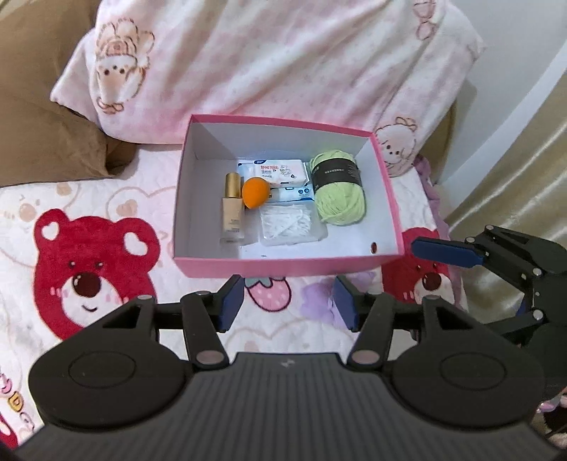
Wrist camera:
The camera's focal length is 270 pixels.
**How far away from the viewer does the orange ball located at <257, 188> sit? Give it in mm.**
Looks like 359 millimetres.

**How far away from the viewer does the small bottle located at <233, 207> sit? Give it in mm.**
Looks like 363 millimetres.

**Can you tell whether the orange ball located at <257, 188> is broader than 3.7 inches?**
No

